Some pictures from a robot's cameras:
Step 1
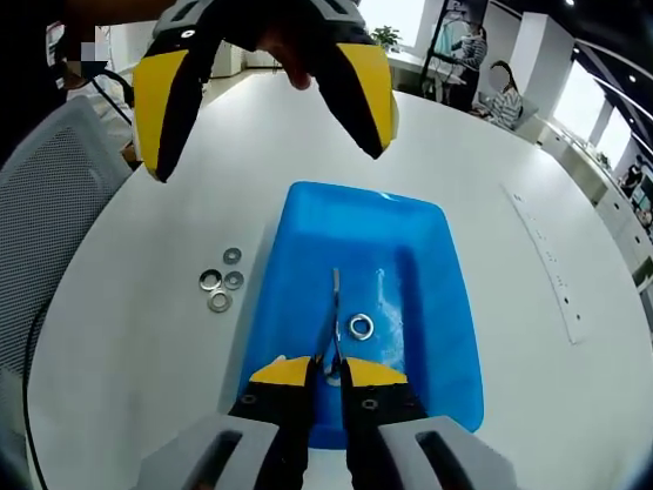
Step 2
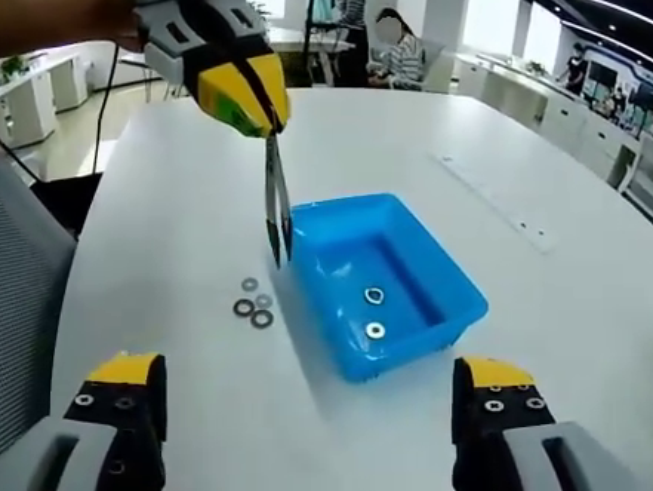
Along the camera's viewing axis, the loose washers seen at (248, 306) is 26.8 cm out.
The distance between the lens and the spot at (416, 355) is 22.6 cm.
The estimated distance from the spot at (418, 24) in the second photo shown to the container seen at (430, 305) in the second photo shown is 429.8 cm.
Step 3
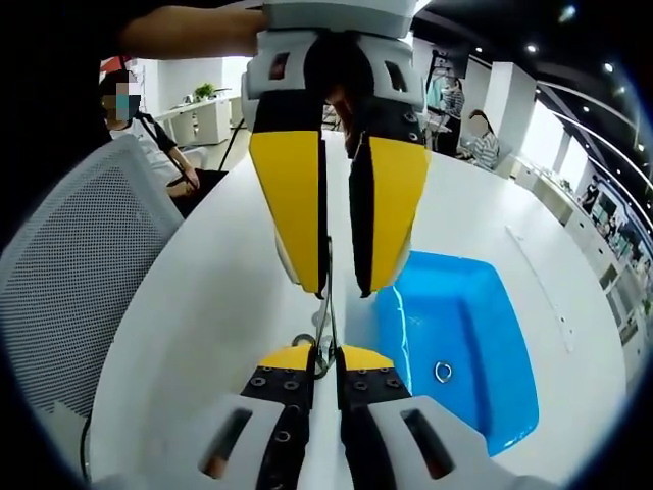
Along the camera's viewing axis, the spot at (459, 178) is 49.8 cm out.
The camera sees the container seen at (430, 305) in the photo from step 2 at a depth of 28.2 cm.
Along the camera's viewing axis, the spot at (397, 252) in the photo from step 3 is 6.4 cm out.
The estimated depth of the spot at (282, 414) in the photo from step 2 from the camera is 20.0 cm.
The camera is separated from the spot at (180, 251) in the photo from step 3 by 21.0 cm.
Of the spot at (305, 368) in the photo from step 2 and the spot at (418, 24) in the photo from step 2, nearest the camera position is the spot at (305, 368) in the photo from step 2.
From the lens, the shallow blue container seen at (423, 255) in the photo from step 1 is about 19.6 cm away.
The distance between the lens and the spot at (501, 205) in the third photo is 42.7 cm.
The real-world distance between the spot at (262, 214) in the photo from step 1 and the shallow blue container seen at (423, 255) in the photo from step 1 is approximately 15.1 cm.
